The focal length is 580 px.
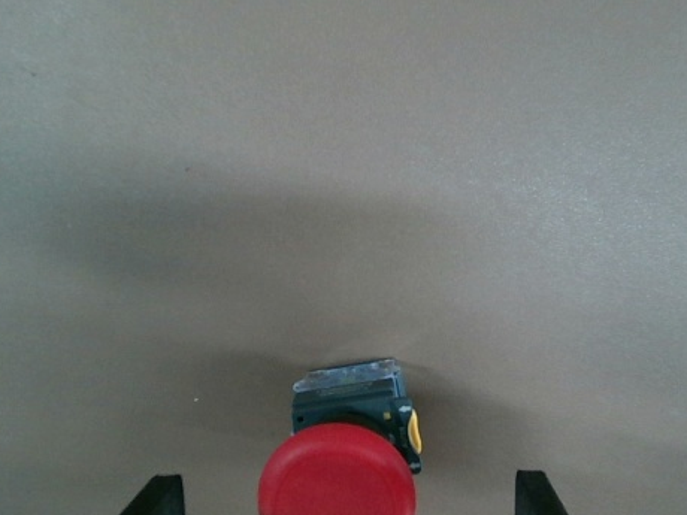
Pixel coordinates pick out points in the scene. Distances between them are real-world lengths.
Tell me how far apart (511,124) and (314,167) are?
7.0cm

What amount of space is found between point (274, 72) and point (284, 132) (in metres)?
0.021

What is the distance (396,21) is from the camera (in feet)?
0.651

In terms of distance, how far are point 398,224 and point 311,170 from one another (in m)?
0.036

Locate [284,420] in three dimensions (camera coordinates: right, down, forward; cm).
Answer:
(-2.2, 6.0, 21.5)

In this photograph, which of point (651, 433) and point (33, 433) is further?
point (33, 433)

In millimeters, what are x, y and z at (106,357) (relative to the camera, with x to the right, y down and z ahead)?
(-87, 37, 219)

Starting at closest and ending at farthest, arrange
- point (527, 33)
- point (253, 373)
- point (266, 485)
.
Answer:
point (266, 485) < point (527, 33) < point (253, 373)

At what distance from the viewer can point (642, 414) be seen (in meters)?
0.202

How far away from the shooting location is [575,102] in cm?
19.5

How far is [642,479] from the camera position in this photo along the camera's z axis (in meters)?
0.204

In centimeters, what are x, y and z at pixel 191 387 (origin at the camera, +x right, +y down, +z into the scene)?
(-5.6, 4.8, 21.7)

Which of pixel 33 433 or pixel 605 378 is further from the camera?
pixel 33 433

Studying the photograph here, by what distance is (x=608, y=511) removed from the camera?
8.12 inches

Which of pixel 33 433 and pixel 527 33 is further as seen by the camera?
pixel 33 433

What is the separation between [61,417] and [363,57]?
0.566 feet

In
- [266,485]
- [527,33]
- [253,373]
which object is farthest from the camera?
[253,373]

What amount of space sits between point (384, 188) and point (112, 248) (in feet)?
0.329

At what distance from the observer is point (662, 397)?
0.201m

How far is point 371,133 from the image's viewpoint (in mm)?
203

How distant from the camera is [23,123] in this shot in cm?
21.4

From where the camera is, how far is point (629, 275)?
198mm
